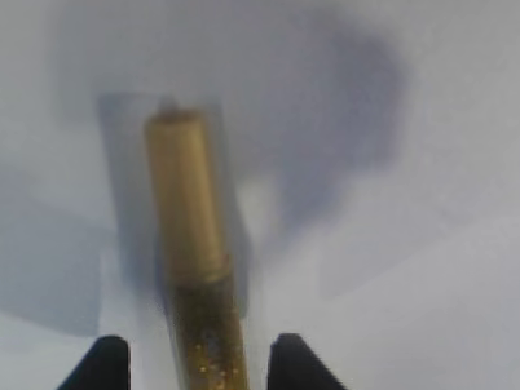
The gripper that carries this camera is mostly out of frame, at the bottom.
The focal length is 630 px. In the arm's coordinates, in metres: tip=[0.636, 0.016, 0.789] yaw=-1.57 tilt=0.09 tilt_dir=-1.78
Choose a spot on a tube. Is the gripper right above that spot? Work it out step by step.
Tube: pixel (207, 351)
Going straight down, the gripper lands at: (196, 356)
Offset right in the picture ≈ 0.003 m
Offset up in the picture ≈ 0.001 m
Picture right, in the arm's axes = (cos(yaw), sin(yaw)) = (cos(-1.57), sin(-1.57)) = (0.001, -1.000)
Picture up, in the arm's axes = (-sin(yaw), cos(yaw)) = (1.000, 0.001)
Move = offset right × picture right + offset up × picture up = 0.003 × (0.001, -1.000) + 0.001 × (1.000, 0.001) = (0.001, -0.003) m
Target = tip + move = (0.636, 0.016) + (0.001, -0.003) = (0.637, 0.013) m
Length of the move = √(0.001² + (-0.003)²) = 0.003 m
Lined up (within 0.02 m)? 0.003 < 0.02, so yes
